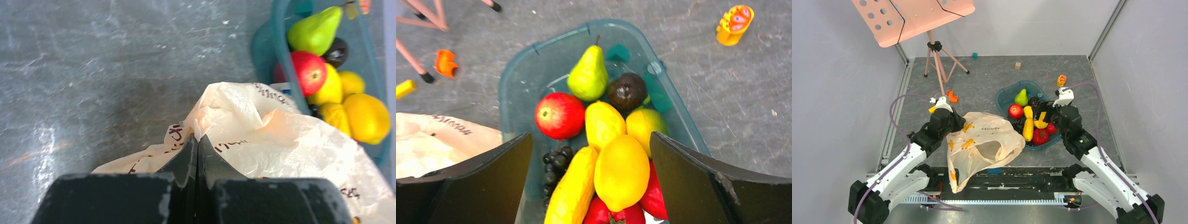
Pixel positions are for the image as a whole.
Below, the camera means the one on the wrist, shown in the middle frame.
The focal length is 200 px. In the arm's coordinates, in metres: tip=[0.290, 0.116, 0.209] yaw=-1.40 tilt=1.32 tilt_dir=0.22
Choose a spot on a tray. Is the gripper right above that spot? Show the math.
Tray: pixel (536, 65)
Going straight down, the gripper lands at: (608, 159)
Gap right in the picture ≈ -0.131 m
Gap up in the picture ≈ 0.183 m
Picture right, in the arm's axes = (cos(yaw), sin(yaw)) = (cos(-1.40), sin(-1.40)) = (0.170, -0.985)
Picture up, in the arm's axes = (-sin(yaw), cos(yaw)) = (0.985, 0.170)
Move = gap right * picture right + gap up * picture up = -0.131 * (0.170, -0.985) + 0.183 * (0.985, 0.170) = (0.158, 0.160) m
New position = tip + move = (0.290, 0.116) + (0.158, 0.160) = (0.448, 0.276) m
Length of the move = sqrt(0.158^2 + 0.160^2) = 0.225 m
Lined up (within 0.02 m)? 0.225 >= 0.02, so no
